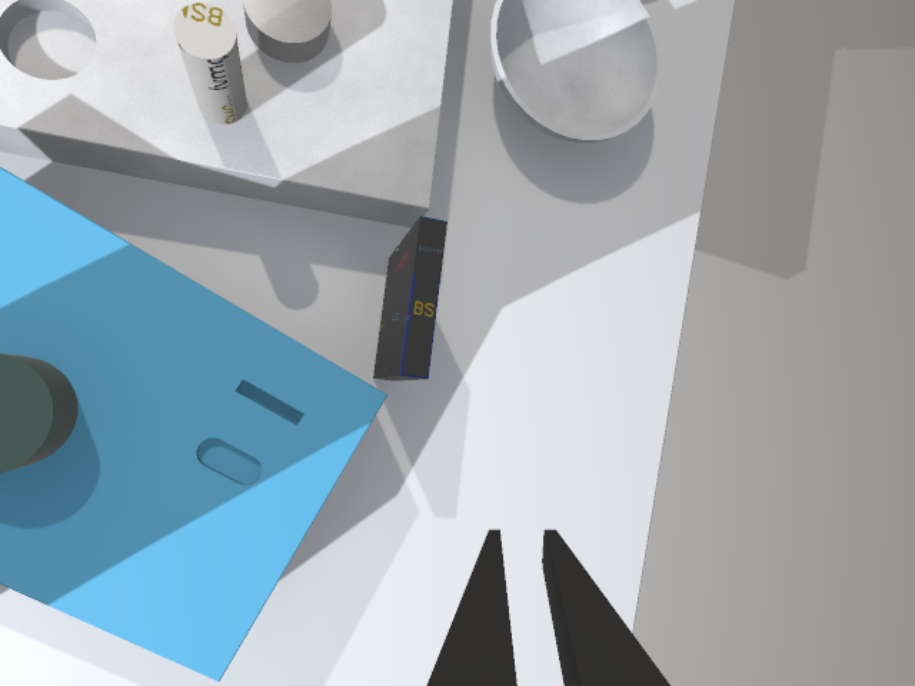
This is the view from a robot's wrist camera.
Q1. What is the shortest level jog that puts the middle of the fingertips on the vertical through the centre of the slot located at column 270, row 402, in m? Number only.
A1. 0.06

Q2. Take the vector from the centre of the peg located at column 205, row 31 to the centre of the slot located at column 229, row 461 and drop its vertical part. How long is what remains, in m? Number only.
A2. 0.15

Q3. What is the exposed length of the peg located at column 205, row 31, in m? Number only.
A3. 0.05

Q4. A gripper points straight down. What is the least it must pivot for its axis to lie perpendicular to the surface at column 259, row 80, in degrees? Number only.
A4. 0

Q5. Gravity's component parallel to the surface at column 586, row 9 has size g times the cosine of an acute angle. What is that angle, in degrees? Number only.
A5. 44

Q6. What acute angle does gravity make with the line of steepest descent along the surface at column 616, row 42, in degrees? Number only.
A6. 44

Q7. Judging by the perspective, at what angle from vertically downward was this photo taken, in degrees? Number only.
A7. 16

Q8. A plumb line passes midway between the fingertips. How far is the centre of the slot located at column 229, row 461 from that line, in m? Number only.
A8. 0.07

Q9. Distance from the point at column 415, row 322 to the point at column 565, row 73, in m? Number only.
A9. 0.20

